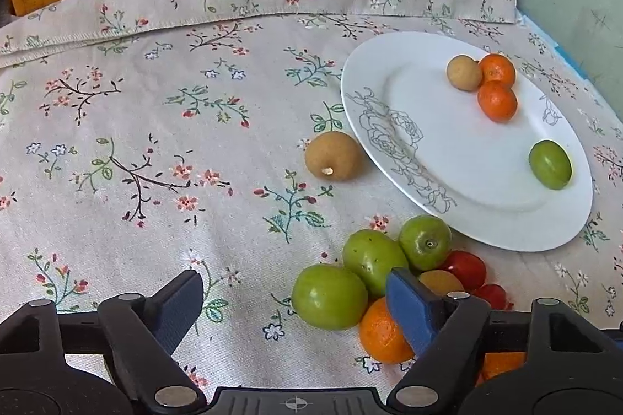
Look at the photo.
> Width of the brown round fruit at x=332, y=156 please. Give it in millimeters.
33mm
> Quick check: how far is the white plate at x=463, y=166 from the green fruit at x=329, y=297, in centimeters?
14cm
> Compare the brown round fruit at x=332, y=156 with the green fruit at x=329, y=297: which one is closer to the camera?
the green fruit
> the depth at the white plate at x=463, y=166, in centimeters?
25cm
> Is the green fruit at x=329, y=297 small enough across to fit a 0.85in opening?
no
